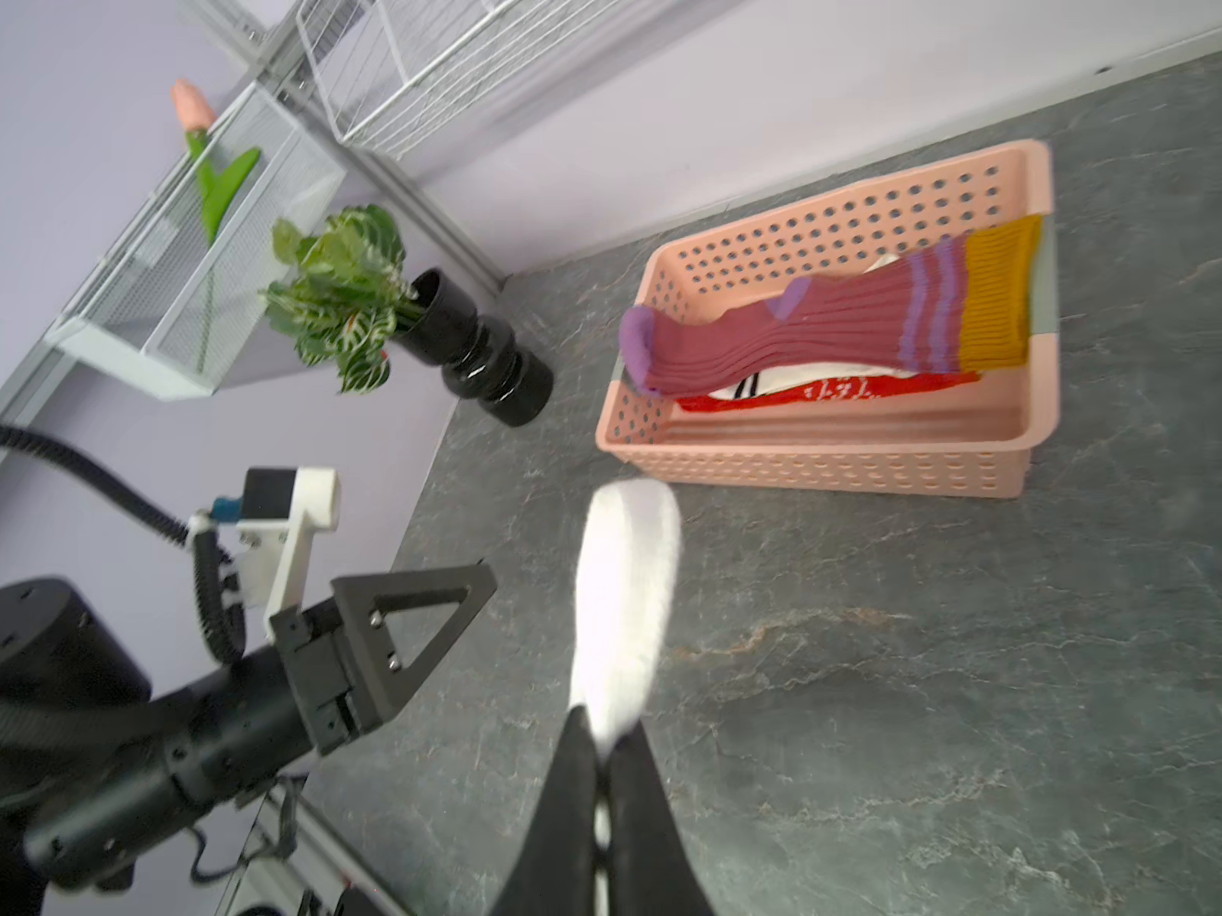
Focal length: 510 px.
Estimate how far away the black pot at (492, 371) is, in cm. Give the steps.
Physical size ≈ 17.3 cm
Opposite edges: (423, 314), (543, 407)
Size in pixels = √((543 - 423)² + (407 - 314)²) = 152 px
Distance from the camera = focal length · physical size / size in pixels = 510 · 17.3 / 152 = 58.0 cm
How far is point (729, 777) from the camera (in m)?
0.34
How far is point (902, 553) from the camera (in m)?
0.34
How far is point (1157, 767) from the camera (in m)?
0.24
